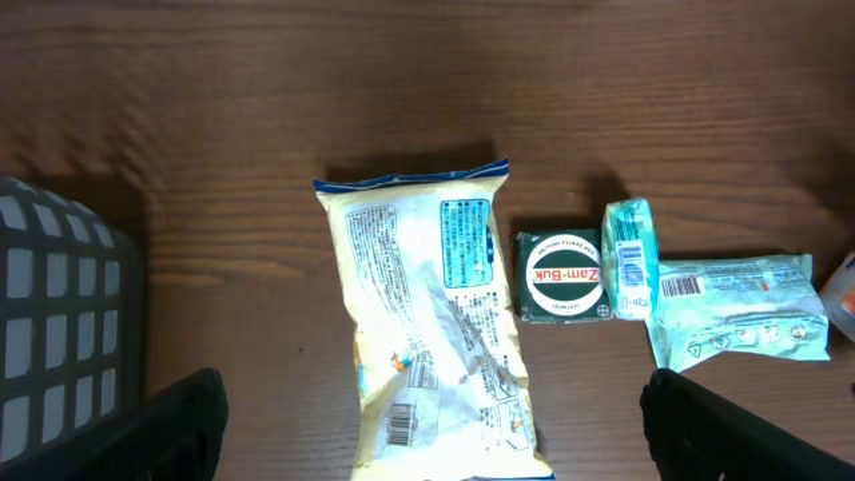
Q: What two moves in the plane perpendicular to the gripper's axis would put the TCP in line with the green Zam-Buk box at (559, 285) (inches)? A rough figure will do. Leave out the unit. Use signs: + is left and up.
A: (-3, -3)
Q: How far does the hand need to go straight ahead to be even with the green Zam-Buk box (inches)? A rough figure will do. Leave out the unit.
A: 7
